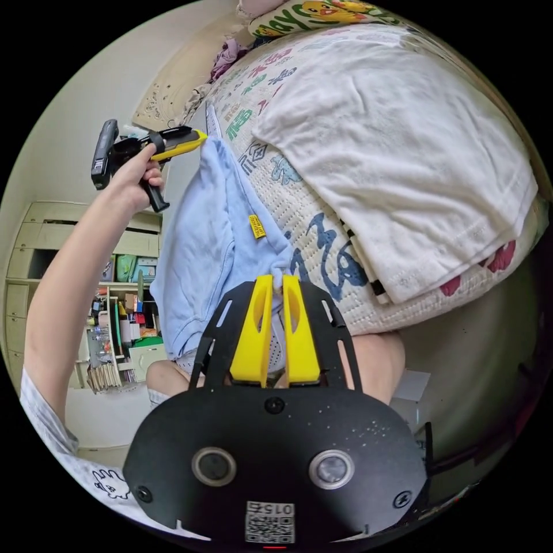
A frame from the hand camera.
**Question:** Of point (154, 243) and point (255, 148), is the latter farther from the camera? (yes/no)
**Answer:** no

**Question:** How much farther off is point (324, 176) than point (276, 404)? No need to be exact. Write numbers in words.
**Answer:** one hundred thirty-one millimetres

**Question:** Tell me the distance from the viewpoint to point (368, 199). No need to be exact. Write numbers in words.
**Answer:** one hundred forty-four millimetres

